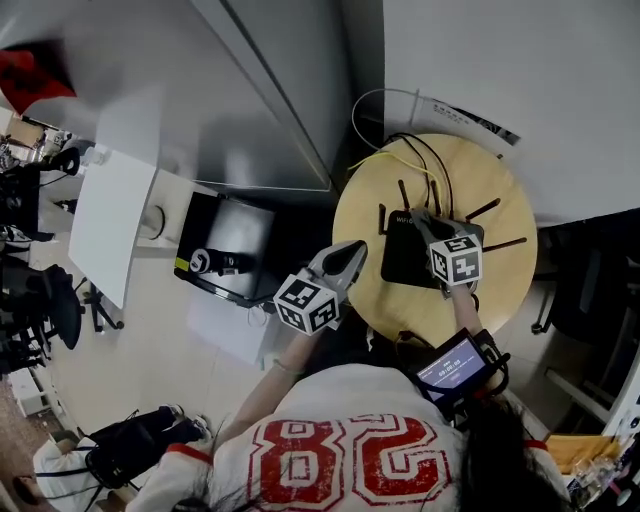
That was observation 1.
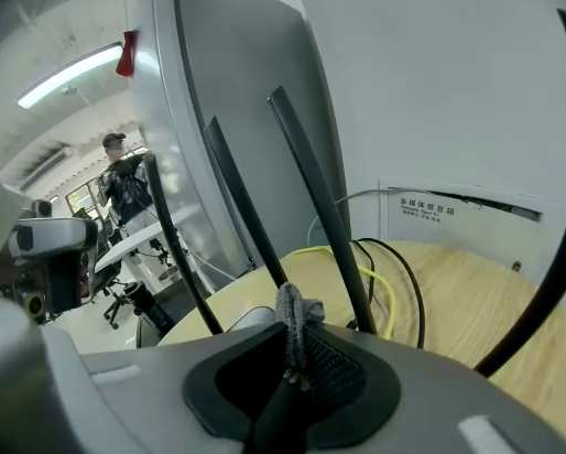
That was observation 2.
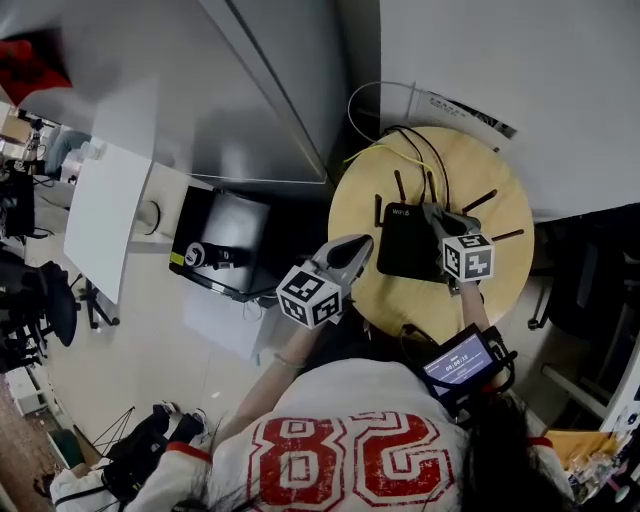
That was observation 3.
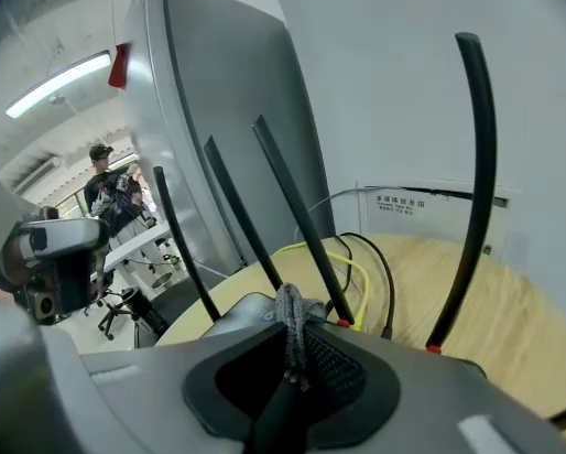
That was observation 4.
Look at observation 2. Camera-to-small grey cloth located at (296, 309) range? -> 100 millimetres
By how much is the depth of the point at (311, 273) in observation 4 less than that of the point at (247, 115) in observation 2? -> 70 millimetres
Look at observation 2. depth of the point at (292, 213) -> 470 millimetres
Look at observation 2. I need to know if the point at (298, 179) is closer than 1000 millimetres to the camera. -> yes
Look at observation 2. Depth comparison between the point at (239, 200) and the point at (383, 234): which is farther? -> the point at (383, 234)
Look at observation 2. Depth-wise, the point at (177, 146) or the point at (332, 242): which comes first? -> the point at (332, 242)
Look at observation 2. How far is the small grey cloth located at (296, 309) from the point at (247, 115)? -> 393 millimetres
